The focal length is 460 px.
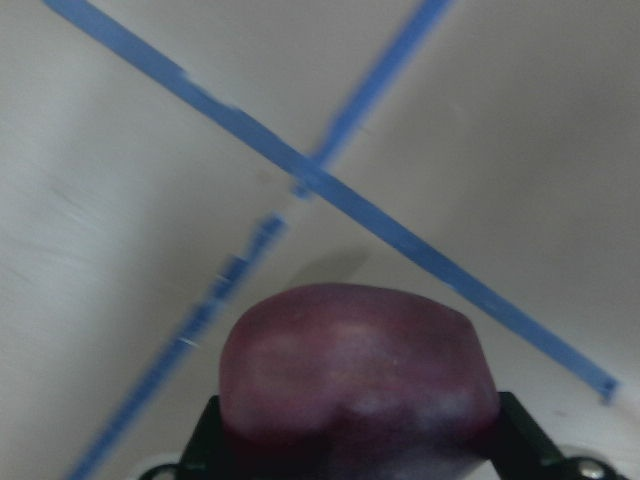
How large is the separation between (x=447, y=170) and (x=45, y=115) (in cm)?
16.0

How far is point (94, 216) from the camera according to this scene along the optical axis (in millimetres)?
189

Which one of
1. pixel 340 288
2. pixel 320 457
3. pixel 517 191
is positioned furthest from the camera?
pixel 517 191

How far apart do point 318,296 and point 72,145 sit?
11.9 centimetres

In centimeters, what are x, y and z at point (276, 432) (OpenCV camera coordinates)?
(-1.3, 5.2, 12.4)

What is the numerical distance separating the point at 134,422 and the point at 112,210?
0.099 metres

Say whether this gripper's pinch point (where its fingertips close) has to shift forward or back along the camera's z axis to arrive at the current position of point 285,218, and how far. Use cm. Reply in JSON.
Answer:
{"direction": "forward", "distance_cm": 3.3}

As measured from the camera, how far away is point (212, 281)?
0.198 metres

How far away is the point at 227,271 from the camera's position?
197mm

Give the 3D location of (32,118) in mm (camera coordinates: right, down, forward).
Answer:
(-113, -47, 178)

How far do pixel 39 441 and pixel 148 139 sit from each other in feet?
0.494

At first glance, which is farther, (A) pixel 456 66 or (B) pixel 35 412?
(B) pixel 35 412

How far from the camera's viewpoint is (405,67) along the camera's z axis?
18.0 cm

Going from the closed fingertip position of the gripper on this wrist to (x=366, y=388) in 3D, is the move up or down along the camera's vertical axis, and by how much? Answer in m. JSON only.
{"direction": "up", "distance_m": 0.018}

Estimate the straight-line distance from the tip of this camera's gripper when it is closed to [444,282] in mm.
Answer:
71

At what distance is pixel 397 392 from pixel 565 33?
6.02 inches

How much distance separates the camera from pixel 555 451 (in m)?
0.113

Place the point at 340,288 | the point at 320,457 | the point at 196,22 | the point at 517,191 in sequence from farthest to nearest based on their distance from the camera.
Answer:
the point at 517,191 → the point at 196,22 → the point at 340,288 → the point at 320,457

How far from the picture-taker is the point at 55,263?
0.193 metres

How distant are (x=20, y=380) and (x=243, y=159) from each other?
142mm

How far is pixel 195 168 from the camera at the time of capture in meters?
0.186

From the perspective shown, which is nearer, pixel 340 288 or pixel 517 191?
pixel 340 288

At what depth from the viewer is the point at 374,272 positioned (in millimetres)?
201

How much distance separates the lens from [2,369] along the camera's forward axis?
0.204 m

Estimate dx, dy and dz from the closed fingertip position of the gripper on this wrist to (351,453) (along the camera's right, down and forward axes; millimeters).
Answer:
(-5, -1, -36)

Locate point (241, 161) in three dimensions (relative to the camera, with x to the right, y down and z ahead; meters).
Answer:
(-0.033, -0.031, 0.186)

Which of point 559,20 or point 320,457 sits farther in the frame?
point 559,20
